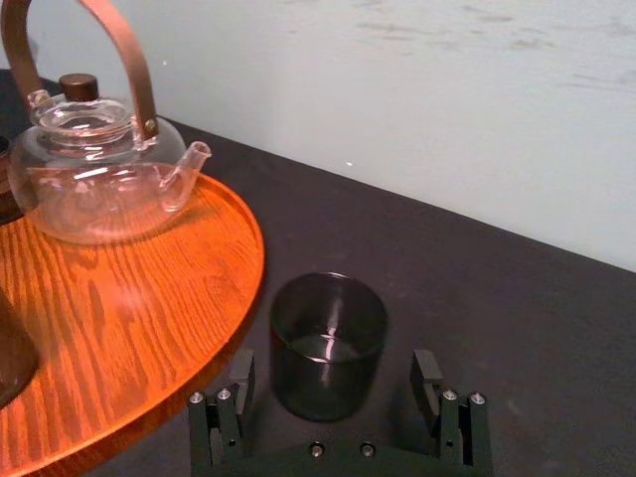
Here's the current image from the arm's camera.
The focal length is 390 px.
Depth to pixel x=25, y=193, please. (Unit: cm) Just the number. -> 30.6
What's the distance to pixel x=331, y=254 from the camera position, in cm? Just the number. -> 35.0
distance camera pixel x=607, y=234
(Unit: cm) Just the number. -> 37.1
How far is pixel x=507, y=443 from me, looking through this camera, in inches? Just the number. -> 8.7
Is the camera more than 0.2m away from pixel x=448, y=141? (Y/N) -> Y
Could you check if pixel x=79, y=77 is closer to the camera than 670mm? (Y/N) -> Y
